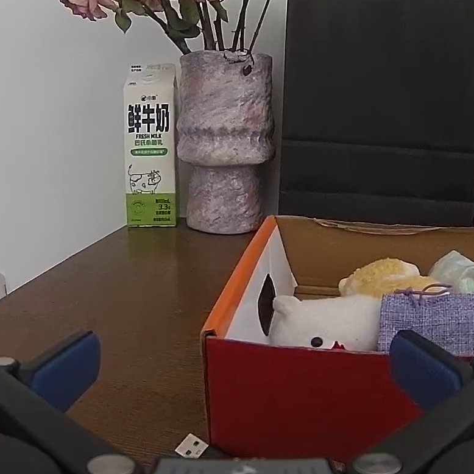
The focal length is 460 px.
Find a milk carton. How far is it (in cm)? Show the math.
Position in the image: (149, 89)
Endpoints: (124, 145), (174, 144)
Size in the image = √((174 − 124)² + (145 − 144)²) = 50 px
Actual size ≈ 7.1 cm
Depth = focal length × actual size / size in the image = 460 × 7.1 / 50 = 65.3 cm
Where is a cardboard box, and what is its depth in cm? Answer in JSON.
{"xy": [274, 400], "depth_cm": 18.5}
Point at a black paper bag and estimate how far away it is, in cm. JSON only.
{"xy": [379, 142], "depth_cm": 54.9}
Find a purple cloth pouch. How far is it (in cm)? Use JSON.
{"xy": [470, 326], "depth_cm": 23.2}
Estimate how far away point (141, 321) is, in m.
0.359
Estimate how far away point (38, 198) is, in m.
0.797
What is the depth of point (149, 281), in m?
0.447
